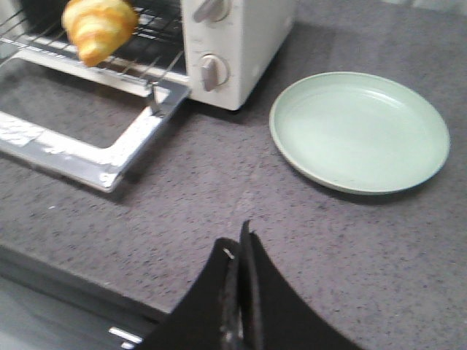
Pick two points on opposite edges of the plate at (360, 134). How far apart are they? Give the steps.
True size ≈ 19.4 cm
Edges: (269, 115), (448, 151)
Size in pixels = √((448 − 269)² + (151 − 115)²) = 183 px
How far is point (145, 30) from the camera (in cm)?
53.2
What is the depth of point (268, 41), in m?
0.450
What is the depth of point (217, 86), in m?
0.407
